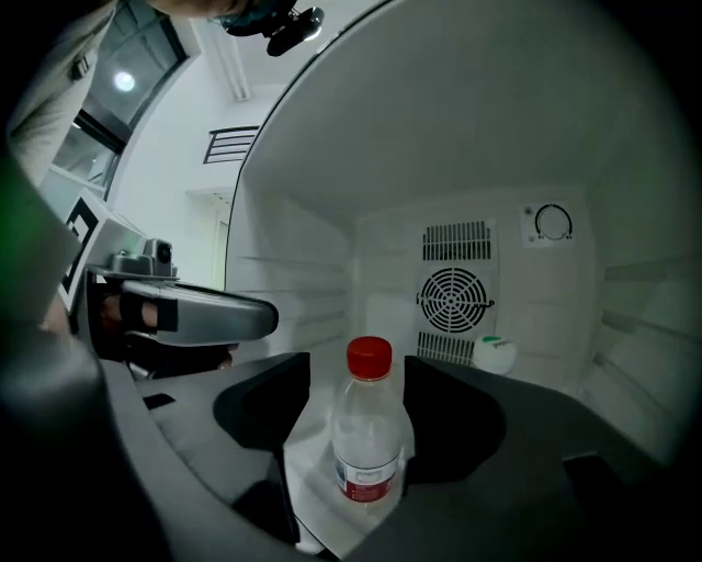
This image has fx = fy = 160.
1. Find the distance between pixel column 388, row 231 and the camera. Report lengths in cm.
Somewhere near 24.5 centimetres.
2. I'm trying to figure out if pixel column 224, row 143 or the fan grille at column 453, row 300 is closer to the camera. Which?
The fan grille at column 453, row 300, I think.
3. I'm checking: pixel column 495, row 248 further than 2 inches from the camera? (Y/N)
Y
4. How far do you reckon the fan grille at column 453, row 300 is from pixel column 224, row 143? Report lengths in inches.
Close to 152.3 inches.
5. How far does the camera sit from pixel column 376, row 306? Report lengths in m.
Around 0.261 metres.
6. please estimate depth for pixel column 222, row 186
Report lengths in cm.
About 197.6 centimetres from the camera.
